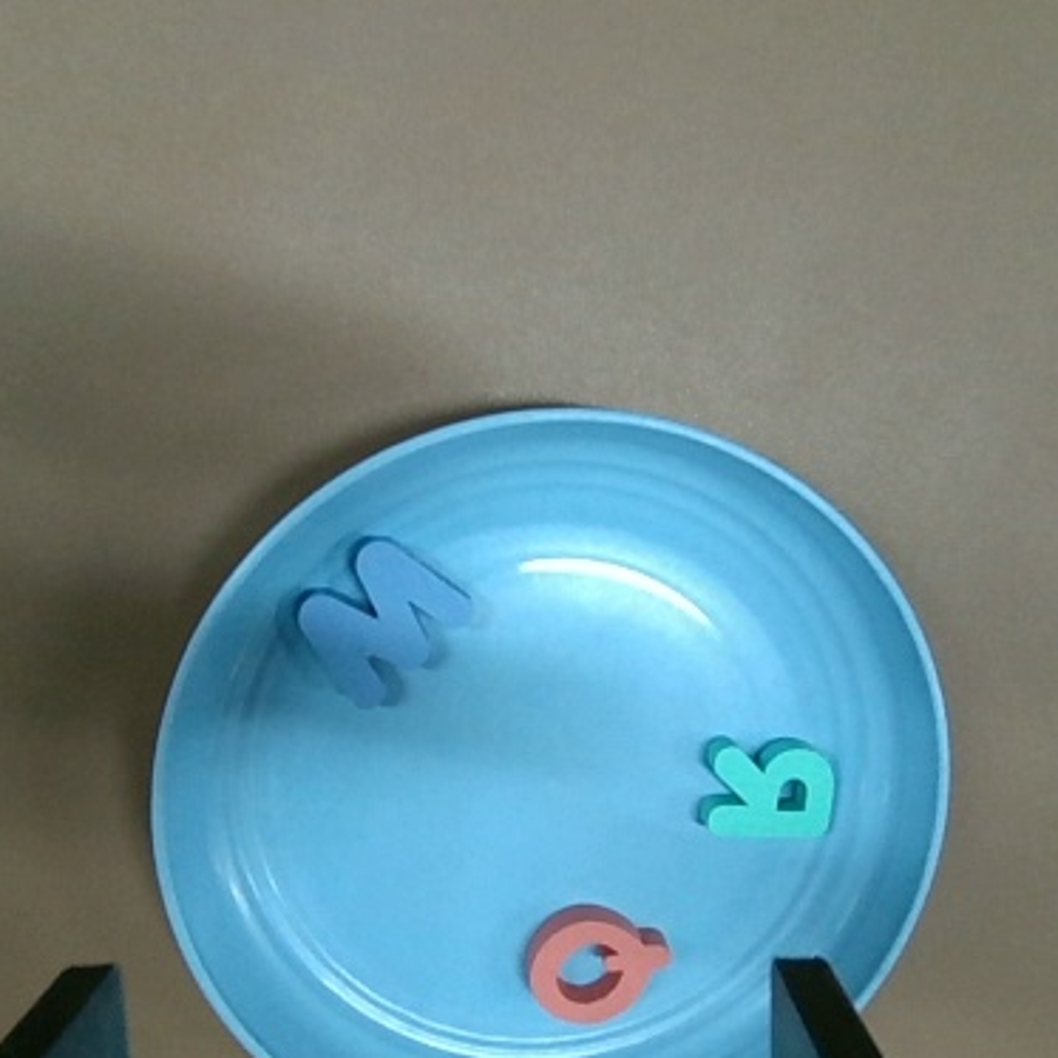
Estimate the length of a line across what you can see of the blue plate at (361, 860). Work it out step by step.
Actual size: about 19.4 cm
Edge pixels: (259, 1056), (834, 512)
Apparent size = sqrt((834 - 259)^2 + (1056 - 512)^2) = 792 px
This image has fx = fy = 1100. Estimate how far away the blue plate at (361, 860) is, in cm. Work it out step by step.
Distance = focal length * actual size / apparent size = 1100 * 19.4 / 792 = 26.9 cm
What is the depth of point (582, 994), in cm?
29.8
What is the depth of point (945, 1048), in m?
0.323
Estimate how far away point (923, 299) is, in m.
0.282
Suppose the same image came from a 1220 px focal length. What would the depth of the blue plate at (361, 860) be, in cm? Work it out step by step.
Distance = focal length * actual size / apparent size = 1220 * 19.4 / 792 = 29.9 cm
